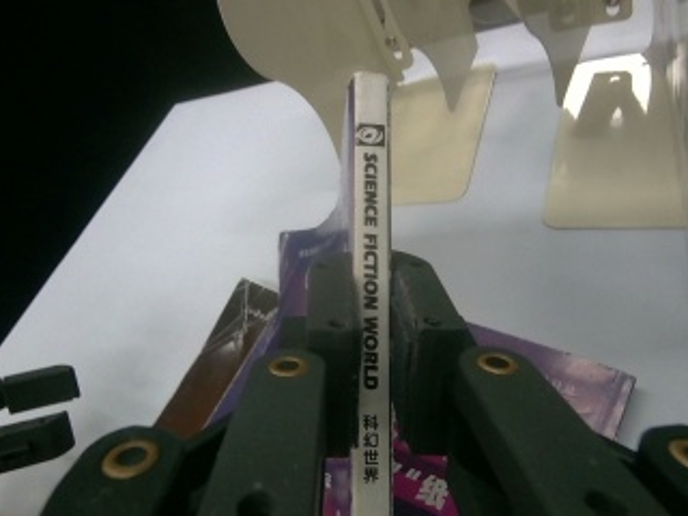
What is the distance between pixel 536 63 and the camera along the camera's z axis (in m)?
0.34

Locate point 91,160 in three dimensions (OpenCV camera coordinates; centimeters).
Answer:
(-73.0, -28.2, 131.5)

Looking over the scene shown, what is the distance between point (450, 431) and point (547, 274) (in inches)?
7.27

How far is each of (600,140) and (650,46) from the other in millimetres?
78

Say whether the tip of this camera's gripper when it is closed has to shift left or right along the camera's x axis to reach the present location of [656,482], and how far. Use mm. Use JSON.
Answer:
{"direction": "right", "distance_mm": 31}

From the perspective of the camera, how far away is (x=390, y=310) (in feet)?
0.31

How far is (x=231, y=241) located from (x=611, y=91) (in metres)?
0.29

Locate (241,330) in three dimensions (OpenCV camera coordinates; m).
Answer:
(-0.068, 0.048, 0.308)

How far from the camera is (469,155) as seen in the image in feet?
1.03

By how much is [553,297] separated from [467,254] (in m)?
0.05

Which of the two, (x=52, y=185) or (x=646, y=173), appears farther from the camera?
(x=52, y=185)

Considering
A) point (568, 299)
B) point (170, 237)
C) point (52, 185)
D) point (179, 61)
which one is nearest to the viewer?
point (568, 299)

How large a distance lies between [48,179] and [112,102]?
0.32 meters

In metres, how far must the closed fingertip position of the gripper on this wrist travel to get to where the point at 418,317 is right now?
0.03

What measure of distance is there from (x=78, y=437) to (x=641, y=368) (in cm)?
35.9

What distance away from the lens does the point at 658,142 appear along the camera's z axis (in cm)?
25.6

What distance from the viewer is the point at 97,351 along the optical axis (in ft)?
1.26

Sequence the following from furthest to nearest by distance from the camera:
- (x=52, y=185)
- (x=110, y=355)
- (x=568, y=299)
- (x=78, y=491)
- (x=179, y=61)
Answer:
1. (x=179, y=61)
2. (x=52, y=185)
3. (x=110, y=355)
4. (x=568, y=299)
5. (x=78, y=491)

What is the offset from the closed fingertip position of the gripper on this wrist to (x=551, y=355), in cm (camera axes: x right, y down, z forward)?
(8.5, 3.5, 9.1)

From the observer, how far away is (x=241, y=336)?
1.001ft

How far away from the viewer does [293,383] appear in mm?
66

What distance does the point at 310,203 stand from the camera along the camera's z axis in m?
0.37

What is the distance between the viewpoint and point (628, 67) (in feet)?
0.97

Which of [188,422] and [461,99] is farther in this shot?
[461,99]

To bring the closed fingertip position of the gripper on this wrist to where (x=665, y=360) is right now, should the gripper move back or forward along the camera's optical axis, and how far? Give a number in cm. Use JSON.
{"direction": "forward", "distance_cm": 8.4}

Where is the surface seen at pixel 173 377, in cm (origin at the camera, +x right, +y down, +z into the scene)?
(-12.1, 8.5, 32.6)

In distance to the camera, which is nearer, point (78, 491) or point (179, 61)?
point (78, 491)
